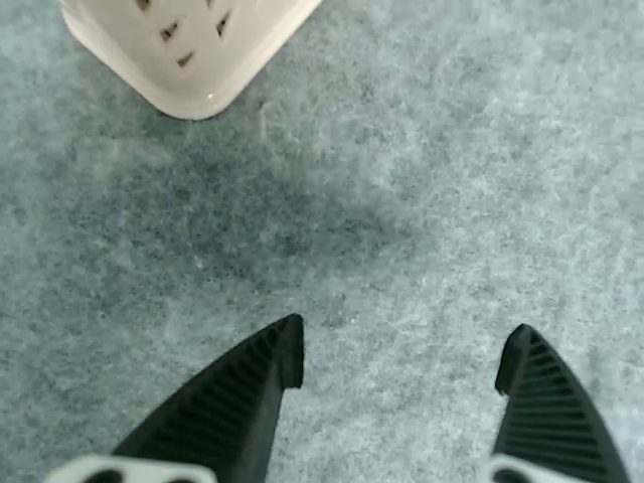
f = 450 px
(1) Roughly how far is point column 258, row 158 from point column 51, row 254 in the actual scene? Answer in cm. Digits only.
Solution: 7.7
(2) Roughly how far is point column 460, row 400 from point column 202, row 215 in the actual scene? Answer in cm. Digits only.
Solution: 11.1
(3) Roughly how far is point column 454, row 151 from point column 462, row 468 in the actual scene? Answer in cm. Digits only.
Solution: 11.2
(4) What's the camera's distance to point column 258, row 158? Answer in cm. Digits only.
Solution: 16.2
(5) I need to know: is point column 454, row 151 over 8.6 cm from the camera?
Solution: yes
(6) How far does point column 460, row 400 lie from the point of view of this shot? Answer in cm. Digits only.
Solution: 15.9
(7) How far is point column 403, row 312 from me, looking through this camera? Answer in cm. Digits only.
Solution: 16.0
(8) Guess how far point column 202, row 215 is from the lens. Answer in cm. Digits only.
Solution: 15.9
